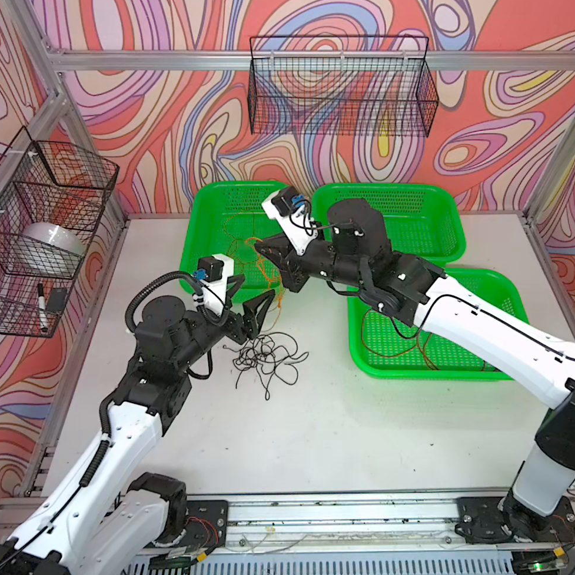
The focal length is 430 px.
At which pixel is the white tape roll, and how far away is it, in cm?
(59, 246), 71.5 cm
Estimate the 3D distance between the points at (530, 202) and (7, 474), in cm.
140.8
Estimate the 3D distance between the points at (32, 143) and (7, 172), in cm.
8.2
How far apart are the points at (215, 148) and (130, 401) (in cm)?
73.6
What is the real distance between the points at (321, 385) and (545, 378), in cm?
52.7
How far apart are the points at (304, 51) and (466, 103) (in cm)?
40.8
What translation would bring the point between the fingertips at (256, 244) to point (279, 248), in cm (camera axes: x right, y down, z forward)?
4.1, 0.7, -6.1
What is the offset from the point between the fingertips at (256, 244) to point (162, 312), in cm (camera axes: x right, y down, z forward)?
-11.2, 9.4, -11.9
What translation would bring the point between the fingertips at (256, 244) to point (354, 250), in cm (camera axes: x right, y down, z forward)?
14.3, 1.2, -14.5
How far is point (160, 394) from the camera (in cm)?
56.2
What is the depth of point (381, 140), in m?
1.121
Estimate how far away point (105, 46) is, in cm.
91.9
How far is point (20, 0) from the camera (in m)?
0.811
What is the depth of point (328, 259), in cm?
60.3
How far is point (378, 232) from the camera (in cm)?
53.8
